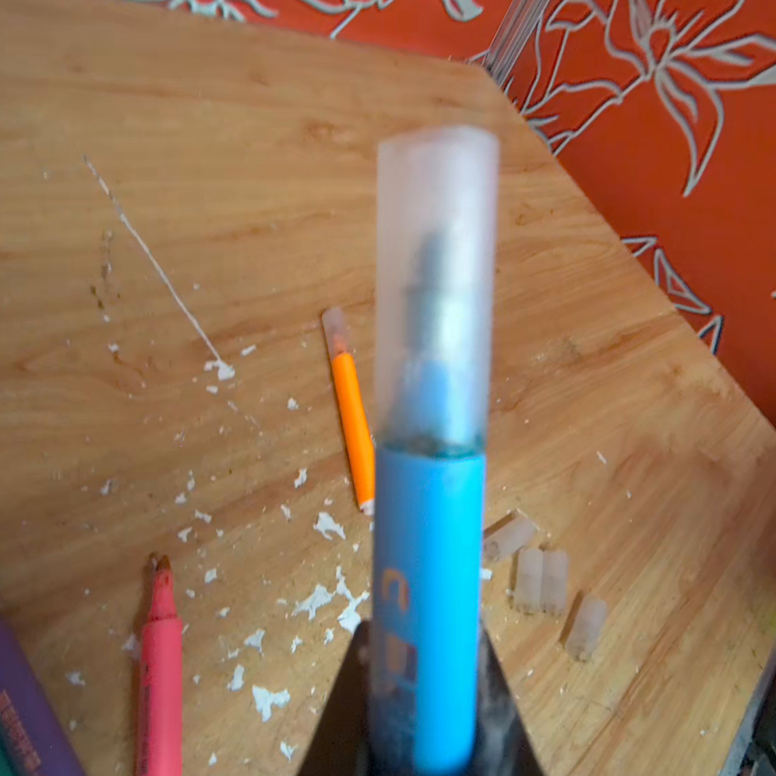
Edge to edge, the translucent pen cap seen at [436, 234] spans 1.4 centimeters.
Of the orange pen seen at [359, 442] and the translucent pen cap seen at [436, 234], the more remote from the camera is the orange pen.
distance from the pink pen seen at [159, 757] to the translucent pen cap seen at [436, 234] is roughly 21.5 centimeters
